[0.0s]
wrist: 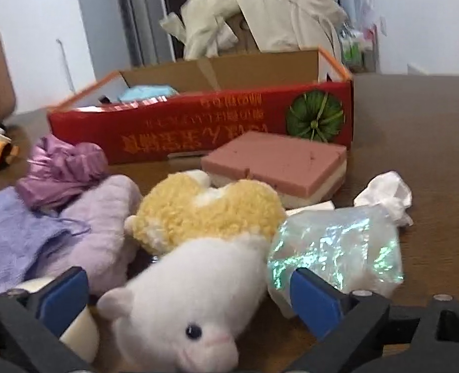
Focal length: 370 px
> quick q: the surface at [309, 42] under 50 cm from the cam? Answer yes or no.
no
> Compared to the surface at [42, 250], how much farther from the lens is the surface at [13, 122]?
Roughly 47.5 cm farther from the camera.
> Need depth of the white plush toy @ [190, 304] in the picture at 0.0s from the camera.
About 15.1 cm from the camera.
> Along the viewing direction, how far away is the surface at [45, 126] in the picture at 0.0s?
About 59.7 cm.
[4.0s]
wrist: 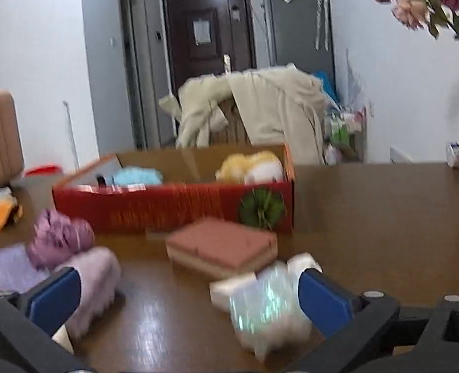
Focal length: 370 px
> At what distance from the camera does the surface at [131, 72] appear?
Roughly 376.1 cm.
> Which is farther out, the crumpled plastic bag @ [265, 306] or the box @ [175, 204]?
The box sits farther back.
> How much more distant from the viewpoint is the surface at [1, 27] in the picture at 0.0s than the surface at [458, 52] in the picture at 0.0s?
by 159.9 cm
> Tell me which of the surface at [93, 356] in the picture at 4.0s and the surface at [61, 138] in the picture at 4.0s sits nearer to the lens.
The surface at [93, 356] in the picture at 4.0s is closer to the camera.
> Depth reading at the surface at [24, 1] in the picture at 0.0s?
236.8 cm from the camera.
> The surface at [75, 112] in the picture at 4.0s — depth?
Close to 281.3 cm.
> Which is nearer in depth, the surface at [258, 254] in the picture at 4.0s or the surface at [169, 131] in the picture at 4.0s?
The surface at [258, 254] in the picture at 4.0s is nearer.
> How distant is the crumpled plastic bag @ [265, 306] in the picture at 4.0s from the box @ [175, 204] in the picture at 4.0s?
~23.9 cm
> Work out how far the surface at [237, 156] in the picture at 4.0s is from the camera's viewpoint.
64.5 cm.
